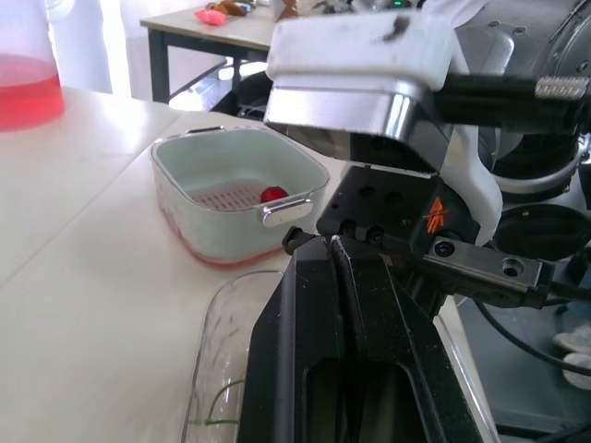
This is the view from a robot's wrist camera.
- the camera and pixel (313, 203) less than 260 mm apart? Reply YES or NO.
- NO.
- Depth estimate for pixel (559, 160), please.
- 222 mm.
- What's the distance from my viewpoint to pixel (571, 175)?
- 228 mm.
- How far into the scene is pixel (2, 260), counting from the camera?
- 312 mm.
